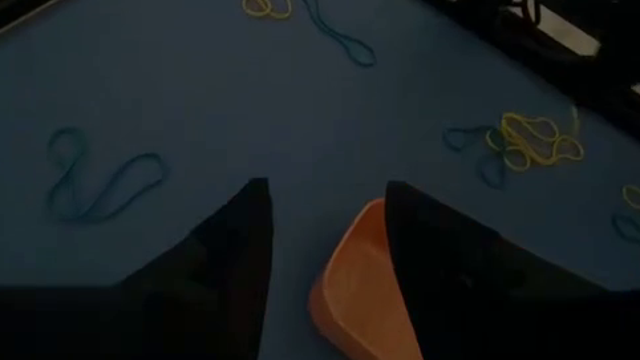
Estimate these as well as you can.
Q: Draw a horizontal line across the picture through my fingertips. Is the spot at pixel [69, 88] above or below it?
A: Above.
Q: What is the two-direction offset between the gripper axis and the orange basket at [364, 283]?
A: 0.044 m to the right, 0.172 m down.
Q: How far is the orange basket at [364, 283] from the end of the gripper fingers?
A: 0.251 m.
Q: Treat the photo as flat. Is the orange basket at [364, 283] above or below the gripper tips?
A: Below.
